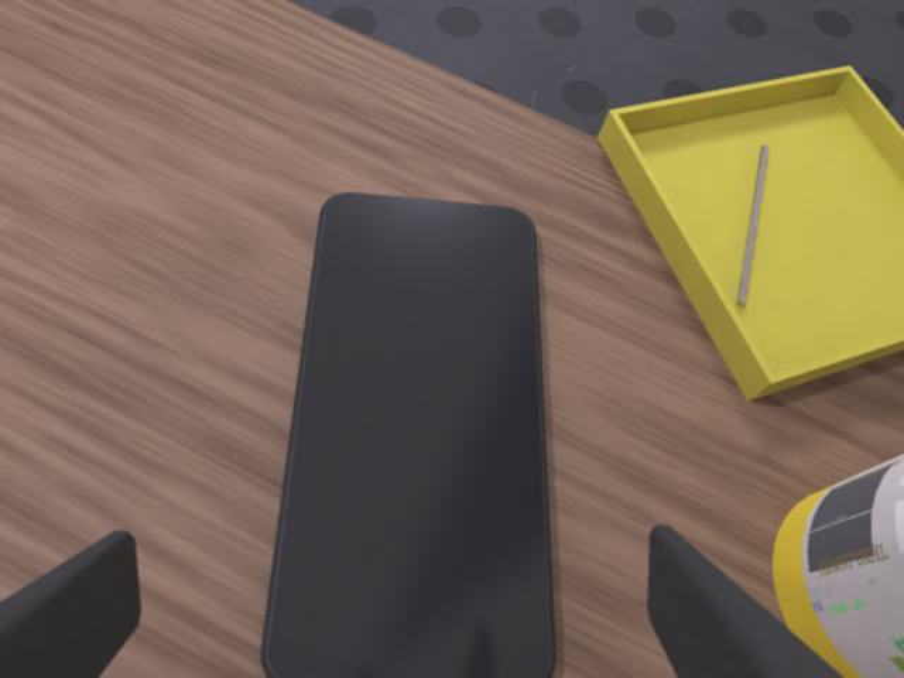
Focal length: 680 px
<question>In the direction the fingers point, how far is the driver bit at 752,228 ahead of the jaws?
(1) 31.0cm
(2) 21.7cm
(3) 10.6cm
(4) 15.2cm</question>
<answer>4</answer>
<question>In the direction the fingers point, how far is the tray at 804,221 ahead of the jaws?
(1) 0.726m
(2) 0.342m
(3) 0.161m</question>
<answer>3</answer>
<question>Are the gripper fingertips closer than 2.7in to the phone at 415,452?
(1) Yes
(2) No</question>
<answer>2</answer>
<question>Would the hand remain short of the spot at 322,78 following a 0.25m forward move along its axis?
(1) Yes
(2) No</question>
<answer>2</answer>
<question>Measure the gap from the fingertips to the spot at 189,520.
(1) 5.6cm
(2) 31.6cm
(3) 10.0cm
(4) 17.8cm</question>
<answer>3</answer>
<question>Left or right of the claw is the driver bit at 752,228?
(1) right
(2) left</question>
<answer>1</answer>
